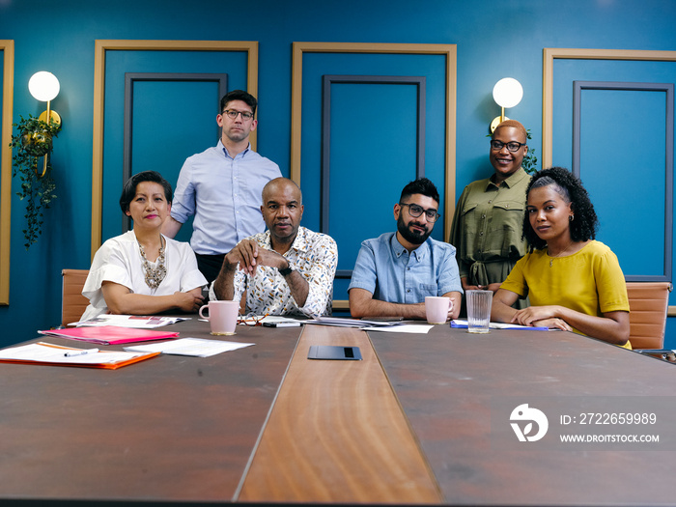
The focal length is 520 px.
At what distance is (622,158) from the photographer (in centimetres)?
357

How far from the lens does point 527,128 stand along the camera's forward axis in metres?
3.53

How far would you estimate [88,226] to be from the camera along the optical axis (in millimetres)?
3539

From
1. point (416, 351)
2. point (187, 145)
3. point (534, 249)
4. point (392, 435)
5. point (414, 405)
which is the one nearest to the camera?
point (392, 435)

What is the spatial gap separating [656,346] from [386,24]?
2.58 meters

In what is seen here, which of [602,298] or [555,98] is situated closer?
[602,298]

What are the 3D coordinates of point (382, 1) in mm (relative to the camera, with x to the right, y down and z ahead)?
(306, -1717, 3516)

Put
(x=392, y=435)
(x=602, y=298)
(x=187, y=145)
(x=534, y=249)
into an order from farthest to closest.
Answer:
(x=187, y=145) → (x=534, y=249) → (x=602, y=298) → (x=392, y=435)

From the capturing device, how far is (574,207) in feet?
6.86

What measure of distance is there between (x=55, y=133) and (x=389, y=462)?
3.73 metres

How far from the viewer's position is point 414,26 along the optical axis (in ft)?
11.6

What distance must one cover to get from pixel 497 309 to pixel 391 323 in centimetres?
53

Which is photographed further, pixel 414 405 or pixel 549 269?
pixel 549 269

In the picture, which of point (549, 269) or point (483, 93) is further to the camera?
point (483, 93)

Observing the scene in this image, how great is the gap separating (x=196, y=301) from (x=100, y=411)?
1435mm

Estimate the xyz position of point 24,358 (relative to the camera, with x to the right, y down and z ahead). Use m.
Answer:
(-0.58, 0.20, 0.96)

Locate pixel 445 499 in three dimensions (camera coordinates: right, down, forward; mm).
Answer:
(86, 197, 413)

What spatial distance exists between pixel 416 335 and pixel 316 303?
69 centimetres

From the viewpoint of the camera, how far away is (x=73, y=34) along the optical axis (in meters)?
3.52

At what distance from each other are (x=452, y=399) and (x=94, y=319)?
1395mm

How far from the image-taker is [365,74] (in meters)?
3.51

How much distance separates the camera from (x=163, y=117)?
3510 millimetres

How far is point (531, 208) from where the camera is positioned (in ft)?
7.00
